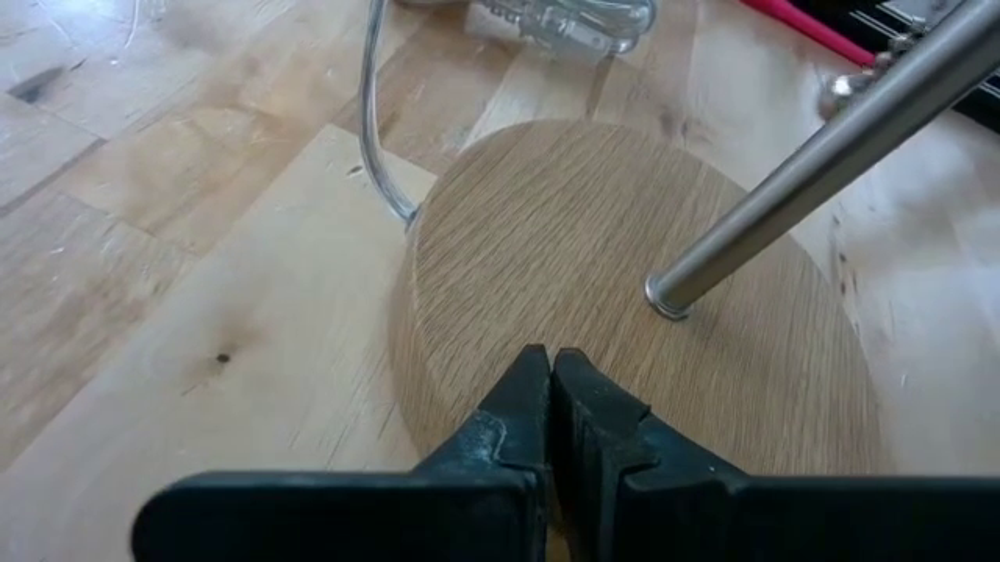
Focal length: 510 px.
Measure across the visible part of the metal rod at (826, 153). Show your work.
Actual span ≈ 1.2 cm
Endpoints: (812, 137), (851, 181)
Span in pixels = √((851 - 812)² + (181 - 137)²) = 59 px
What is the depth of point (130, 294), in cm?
11.6
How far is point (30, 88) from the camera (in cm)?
13.6
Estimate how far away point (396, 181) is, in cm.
15.6
